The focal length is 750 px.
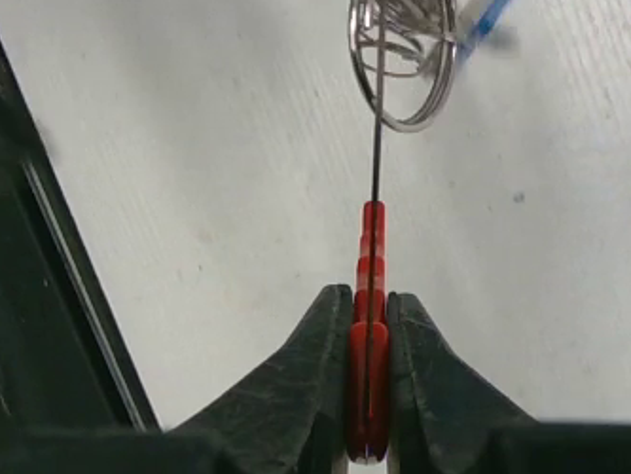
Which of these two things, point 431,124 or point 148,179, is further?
point 148,179

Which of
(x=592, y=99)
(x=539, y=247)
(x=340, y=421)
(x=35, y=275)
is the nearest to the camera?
(x=340, y=421)

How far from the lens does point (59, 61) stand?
1.270ft

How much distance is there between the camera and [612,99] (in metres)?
0.31

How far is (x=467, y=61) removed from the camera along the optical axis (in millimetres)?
326

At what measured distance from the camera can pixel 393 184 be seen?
0.35 m

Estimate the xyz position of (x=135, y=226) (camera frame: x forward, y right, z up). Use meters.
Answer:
(0.395, -0.092, 0.006)

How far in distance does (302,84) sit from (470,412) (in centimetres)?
28.4

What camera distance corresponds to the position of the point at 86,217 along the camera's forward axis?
0.40 metres

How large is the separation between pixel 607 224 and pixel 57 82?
0.916 ft

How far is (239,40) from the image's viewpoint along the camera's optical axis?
35.6cm

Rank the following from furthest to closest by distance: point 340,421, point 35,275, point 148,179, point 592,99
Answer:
1. point 35,275
2. point 148,179
3. point 592,99
4. point 340,421

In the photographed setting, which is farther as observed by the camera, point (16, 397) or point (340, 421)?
point (16, 397)

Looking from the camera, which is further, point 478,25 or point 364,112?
point 364,112

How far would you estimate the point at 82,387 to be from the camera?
1.402 ft

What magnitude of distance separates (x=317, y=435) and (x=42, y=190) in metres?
0.36

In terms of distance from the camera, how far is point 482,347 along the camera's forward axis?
352mm

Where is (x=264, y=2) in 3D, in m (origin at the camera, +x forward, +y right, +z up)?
(0.348, -0.023, 0.109)

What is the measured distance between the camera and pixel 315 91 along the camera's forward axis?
0.35 metres

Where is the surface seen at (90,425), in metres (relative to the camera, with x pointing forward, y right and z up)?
(0.431, -0.125, -0.105)

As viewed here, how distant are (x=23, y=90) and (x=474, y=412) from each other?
0.37 meters

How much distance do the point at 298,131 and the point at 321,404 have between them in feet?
0.91

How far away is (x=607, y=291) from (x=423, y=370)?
25.9cm
